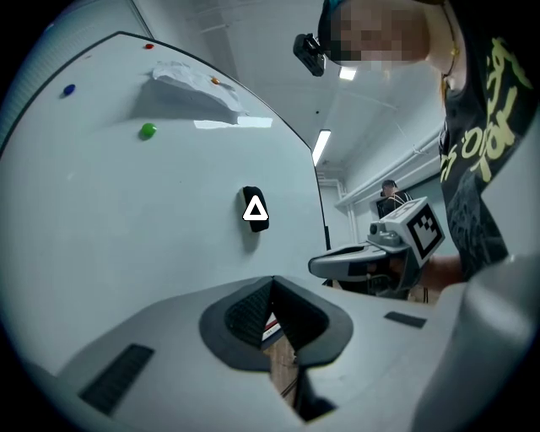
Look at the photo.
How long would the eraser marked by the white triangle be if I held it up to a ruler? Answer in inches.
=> About 4.2 inches.
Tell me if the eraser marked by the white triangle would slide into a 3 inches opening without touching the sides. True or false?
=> True
